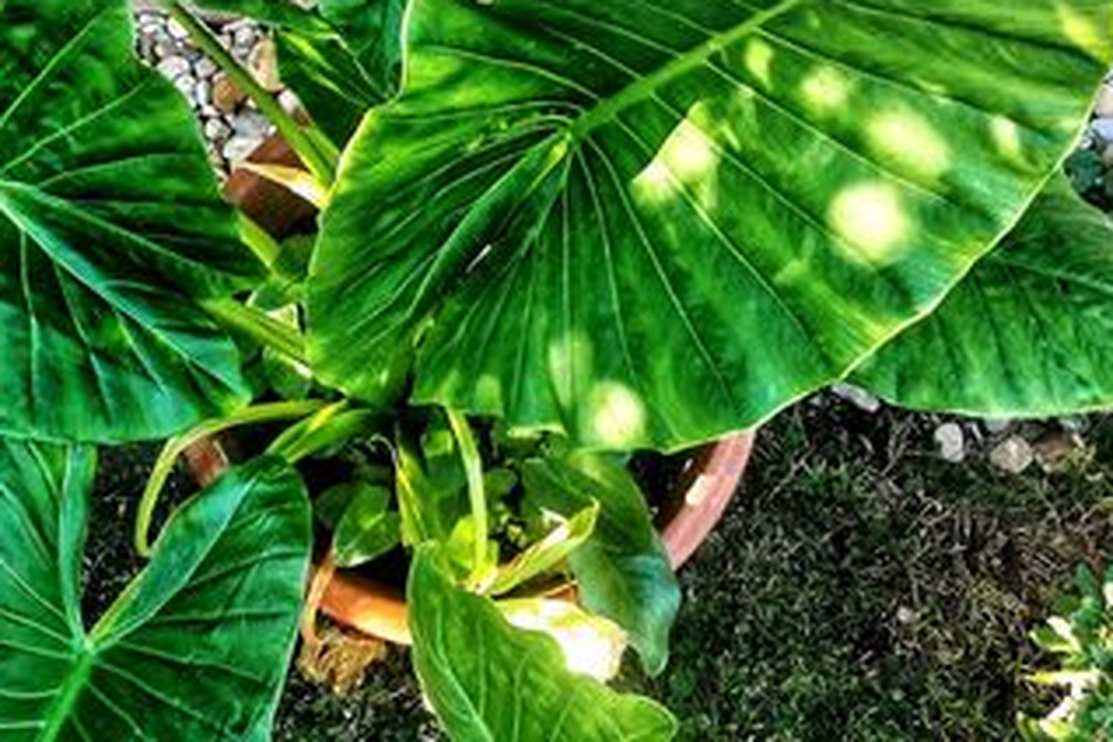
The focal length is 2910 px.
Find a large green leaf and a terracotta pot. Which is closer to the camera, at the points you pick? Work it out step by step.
Large green leaf: pixel (722, 145), depth ≈ 161.5 cm
Terracotta pot: pixel (383, 600), depth ≈ 215.9 cm
Compare the depths: 161.5 < 215.9
Answer: large green leaf
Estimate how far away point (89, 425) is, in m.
1.773
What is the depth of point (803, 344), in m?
1.625
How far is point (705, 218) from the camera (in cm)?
164.9
